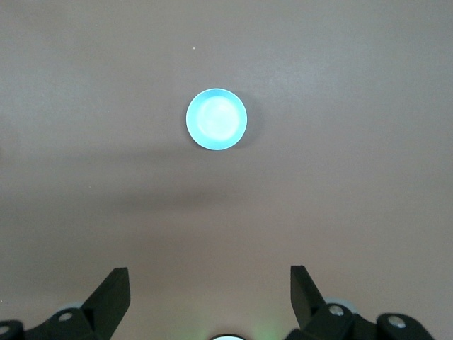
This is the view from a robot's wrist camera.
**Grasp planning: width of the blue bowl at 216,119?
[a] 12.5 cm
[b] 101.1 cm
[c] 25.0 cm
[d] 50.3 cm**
[a] 12.5 cm

